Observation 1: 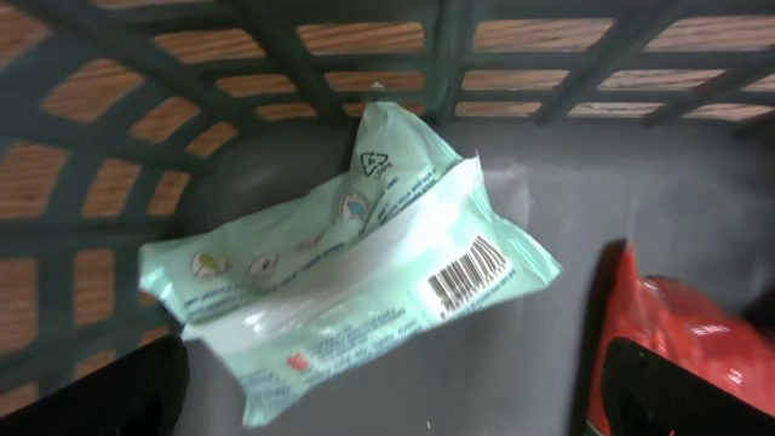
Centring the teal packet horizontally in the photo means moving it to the right.
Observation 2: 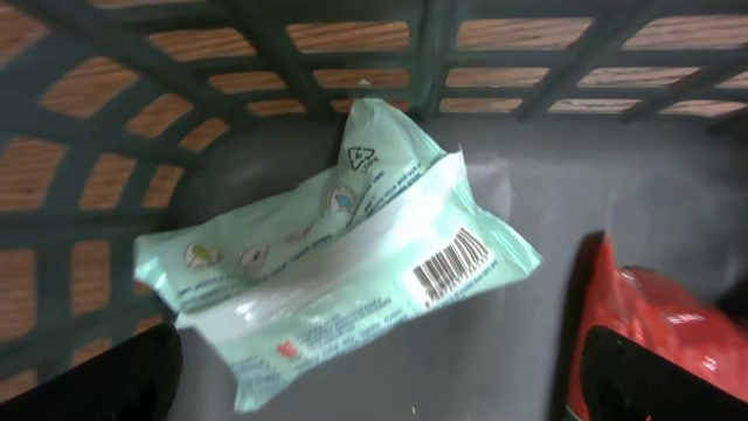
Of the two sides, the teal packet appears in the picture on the left.
